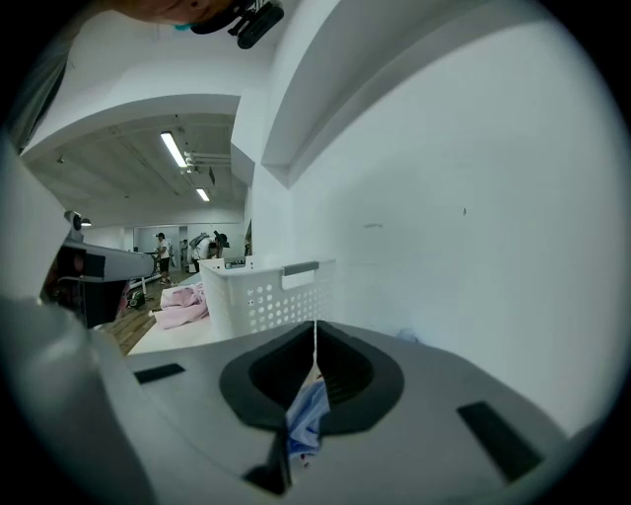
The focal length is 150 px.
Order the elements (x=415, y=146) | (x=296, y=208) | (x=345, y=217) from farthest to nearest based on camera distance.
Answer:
1. (x=296, y=208)
2. (x=345, y=217)
3. (x=415, y=146)

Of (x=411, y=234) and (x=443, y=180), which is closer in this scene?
(x=443, y=180)

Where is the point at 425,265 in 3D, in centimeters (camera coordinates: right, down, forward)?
(17.5, 2.5, 20.3)

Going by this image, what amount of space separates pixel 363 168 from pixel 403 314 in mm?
318

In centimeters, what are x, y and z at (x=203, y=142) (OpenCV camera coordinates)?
(-222.7, -216.2, 218.1)

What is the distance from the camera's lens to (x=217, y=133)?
2.040 meters

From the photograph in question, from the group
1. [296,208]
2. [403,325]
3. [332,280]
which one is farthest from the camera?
[296,208]

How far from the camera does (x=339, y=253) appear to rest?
41.0 cm

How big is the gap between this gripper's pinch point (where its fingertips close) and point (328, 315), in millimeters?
239

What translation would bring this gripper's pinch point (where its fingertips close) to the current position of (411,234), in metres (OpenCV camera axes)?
(0.170, -0.080, 0.118)

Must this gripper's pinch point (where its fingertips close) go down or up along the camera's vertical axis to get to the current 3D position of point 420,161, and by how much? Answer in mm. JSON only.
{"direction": "up", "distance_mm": 199}

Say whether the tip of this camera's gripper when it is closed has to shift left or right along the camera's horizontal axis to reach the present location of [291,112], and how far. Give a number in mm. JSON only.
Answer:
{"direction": "left", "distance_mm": 75}

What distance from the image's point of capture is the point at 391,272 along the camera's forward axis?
0.261 metres

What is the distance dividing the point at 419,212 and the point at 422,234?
36 mm

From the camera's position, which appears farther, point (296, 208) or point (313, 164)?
point (296, 208)

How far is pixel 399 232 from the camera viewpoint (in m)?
0.244

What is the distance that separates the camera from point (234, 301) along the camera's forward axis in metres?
0.178

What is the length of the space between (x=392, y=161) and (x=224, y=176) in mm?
4634

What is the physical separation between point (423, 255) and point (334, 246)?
253mm

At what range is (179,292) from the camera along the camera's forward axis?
389mm

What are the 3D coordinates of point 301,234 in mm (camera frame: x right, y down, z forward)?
(-60, -71, 662)

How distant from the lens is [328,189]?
44.2 centimetres

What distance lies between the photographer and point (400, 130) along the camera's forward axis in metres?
0.210

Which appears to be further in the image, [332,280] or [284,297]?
[332,280]

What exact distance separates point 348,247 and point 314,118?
0.497 m

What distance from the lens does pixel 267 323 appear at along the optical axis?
8.30 inches

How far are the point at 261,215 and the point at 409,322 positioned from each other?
75.7cm
